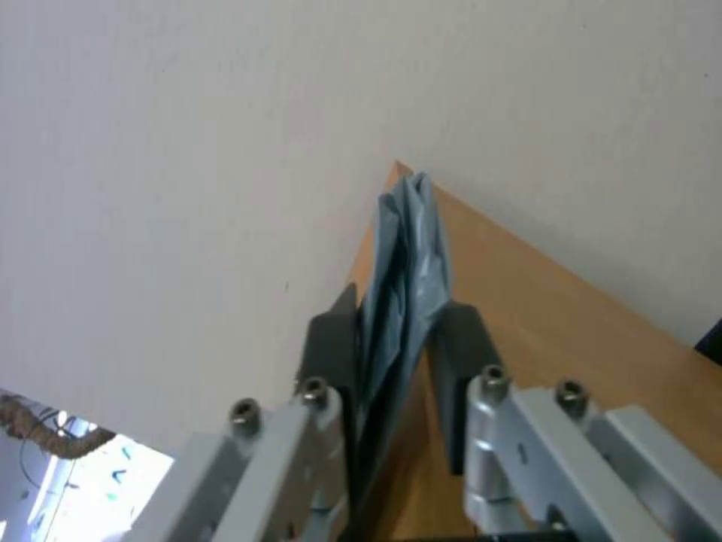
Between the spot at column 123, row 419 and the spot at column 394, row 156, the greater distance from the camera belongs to the spot at column 123, row 419.
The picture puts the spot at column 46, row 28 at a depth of 262 mm.
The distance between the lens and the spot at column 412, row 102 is 289 mm.
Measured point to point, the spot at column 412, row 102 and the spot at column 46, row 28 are 270 mm apart.
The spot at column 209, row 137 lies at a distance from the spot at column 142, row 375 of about 223 mm.
